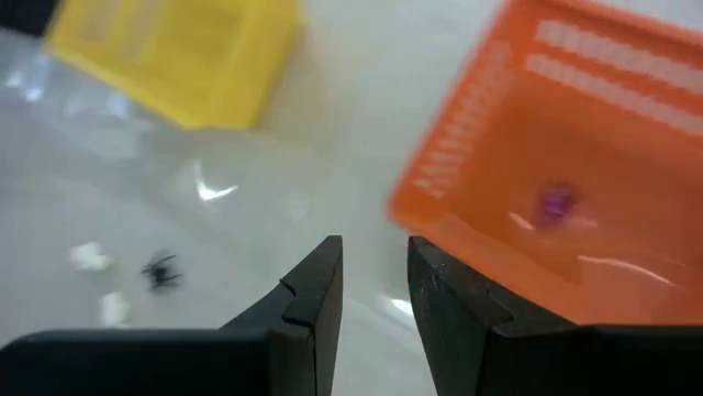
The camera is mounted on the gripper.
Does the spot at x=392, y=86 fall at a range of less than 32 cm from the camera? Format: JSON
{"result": true}

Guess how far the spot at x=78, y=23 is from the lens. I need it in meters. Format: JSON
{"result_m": 0.246}

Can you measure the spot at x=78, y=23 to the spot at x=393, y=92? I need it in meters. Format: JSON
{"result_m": 0.225}

